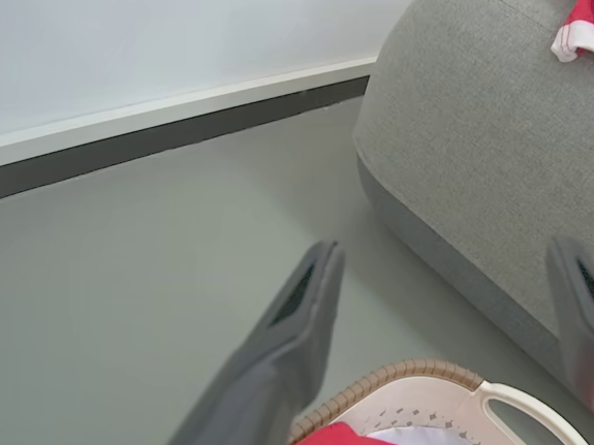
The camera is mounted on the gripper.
Measured from the camera, the farther of the surface at (417, 108) and the surface at (83, 219) is the surface at (83, 219).
Of the surface at (97, 400) and the surface at (129, 285), the camera is farther from the surface at (129, 285).
The camera sees the surface at (536, 145) at a depth of 37.3 centimetres.
In camera coordinates, the surface at (185, 193) has a depth of 61.4 centimetres.
The camera is separated from the surface at (543, 223) by 38.6 centimetres.
The estimated distance from the surface at (97, 400) to the surface at (129, 285) is 11.3 centimetres.
